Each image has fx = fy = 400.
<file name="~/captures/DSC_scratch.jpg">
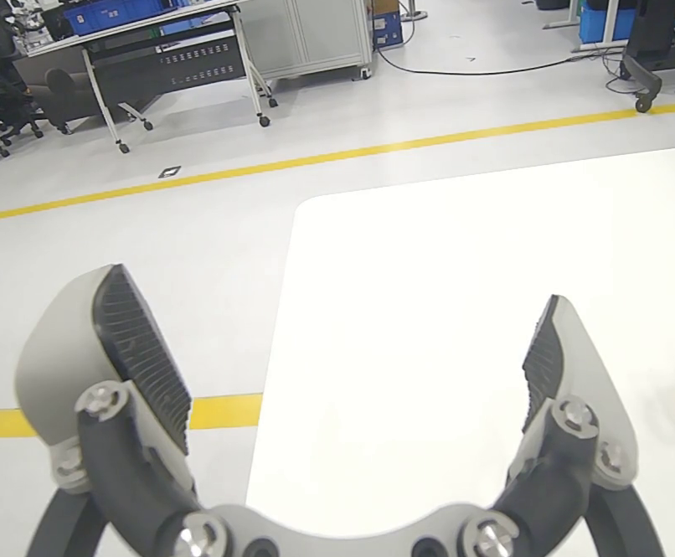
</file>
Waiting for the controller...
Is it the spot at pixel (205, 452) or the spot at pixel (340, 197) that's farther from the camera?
the spot at pixel (205, 452)
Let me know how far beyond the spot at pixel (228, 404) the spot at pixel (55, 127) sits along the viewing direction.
258cm
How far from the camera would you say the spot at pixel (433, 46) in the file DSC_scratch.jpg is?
326cm
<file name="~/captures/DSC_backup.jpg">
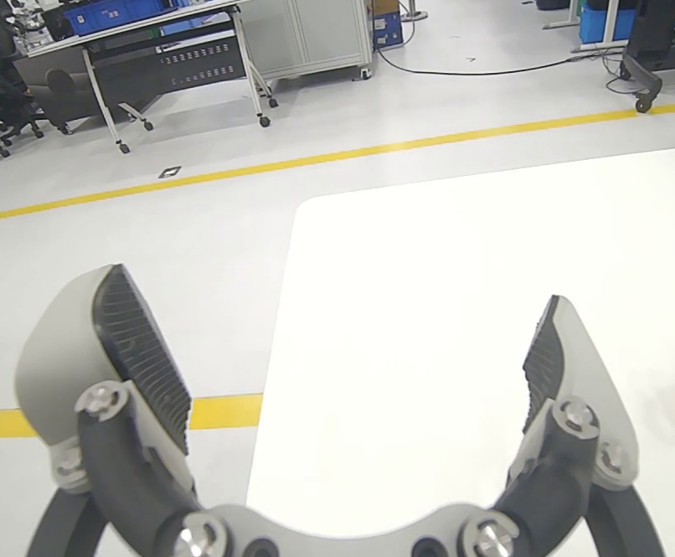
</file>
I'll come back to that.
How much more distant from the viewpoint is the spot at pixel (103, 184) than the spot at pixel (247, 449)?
145cm
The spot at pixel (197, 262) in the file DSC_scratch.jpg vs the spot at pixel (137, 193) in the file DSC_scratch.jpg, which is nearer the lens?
the spot at pixel (197, 262) in the file DSC_scratch.jpg
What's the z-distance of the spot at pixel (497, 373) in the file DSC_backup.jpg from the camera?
30cm
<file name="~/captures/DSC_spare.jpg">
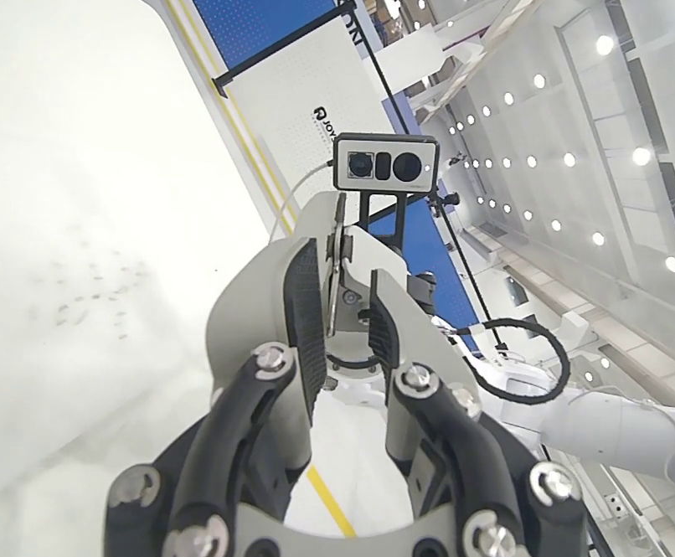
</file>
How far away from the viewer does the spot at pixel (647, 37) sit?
381cm
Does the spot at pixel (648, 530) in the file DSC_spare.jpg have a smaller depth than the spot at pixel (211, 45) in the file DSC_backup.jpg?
no
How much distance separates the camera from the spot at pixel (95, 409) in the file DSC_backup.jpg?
8cm
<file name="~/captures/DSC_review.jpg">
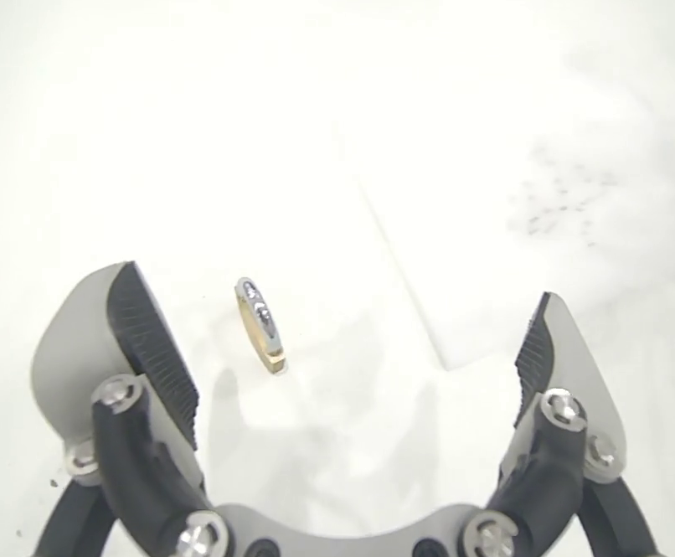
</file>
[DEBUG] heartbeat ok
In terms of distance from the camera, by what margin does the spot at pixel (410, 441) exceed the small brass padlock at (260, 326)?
5cm
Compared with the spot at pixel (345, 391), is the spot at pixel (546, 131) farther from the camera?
yes
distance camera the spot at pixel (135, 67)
28cm
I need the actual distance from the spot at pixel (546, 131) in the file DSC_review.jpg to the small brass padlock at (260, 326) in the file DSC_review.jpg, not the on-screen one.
29cm
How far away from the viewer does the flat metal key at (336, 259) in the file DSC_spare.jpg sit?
15cm
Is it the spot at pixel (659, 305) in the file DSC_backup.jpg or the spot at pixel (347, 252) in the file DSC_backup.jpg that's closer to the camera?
the spot at pixel (659, 305) in the file DSC_backup.jpg
